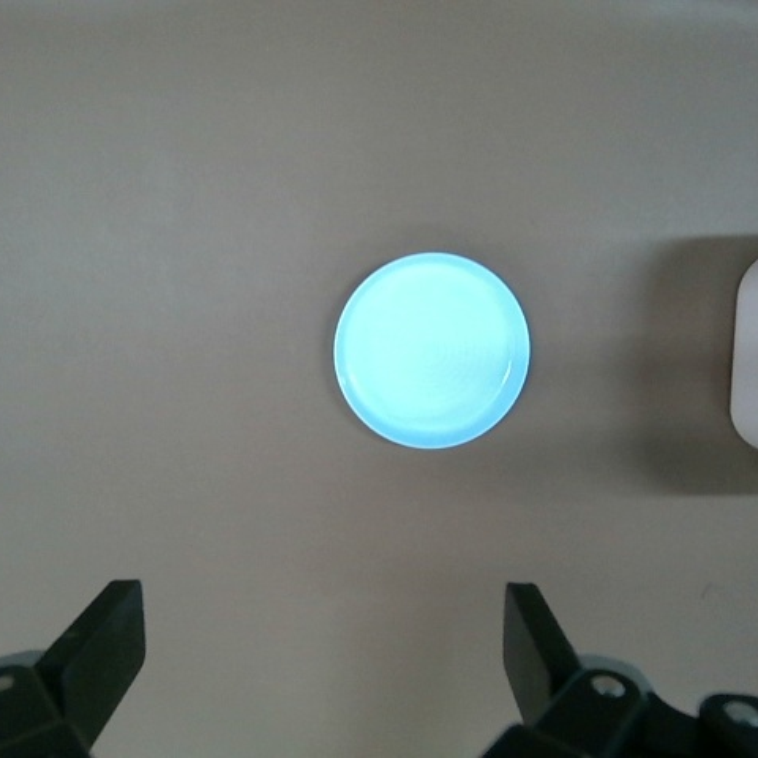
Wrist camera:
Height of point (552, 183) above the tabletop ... 0.00 meters
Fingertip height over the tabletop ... 0.45 meters
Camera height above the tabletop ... 0.60 meters
